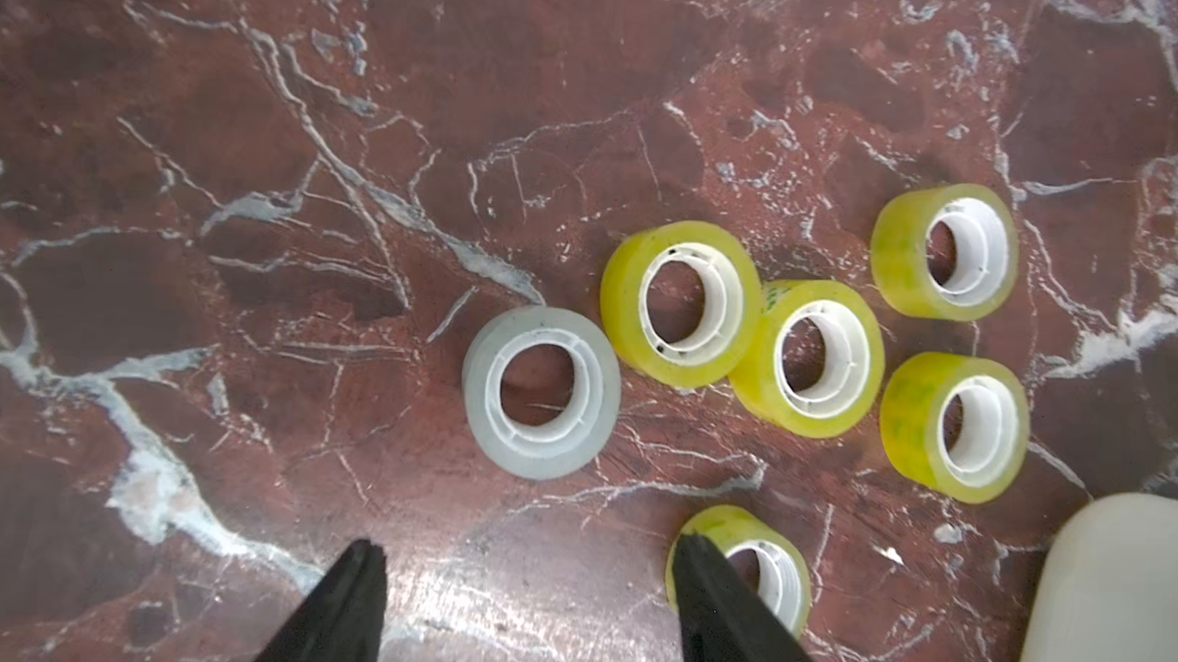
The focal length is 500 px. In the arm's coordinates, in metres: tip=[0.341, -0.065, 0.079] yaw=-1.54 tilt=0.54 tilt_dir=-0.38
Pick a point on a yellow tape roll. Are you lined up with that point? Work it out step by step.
Yellow tape roll: pixel (689, 363)
Where the gripper would land: (480, 451)
Error right in the picture ≈ 0.063 m
Error up in the picture ≈ 0.027 m
Picture right, in the arm's axes = (cos(yaw), sin(yaw)) = (cos(-1.54), sin(-1.54)) = (0.031, -1.000)
Picture up, in the arm's axes = (-sin(yaw), cos(yaw)) = (1.000, 0.031)
Move = error right * picture right + error up * picture up = 0.063 * (0.031, -1.000) + 0.027 * (1.000, 0.031) = (0.029, -0.062) m
New position = tip + move = (0.341, -0.065) + (0.029, -0.062) = (0.370, -0.127) m
Length of the move = sqrt(0.029^2 + (-0.062)^2) = 0.068 m
Lined up (within 0.02 m)? 0.068 >= 0.02, so no
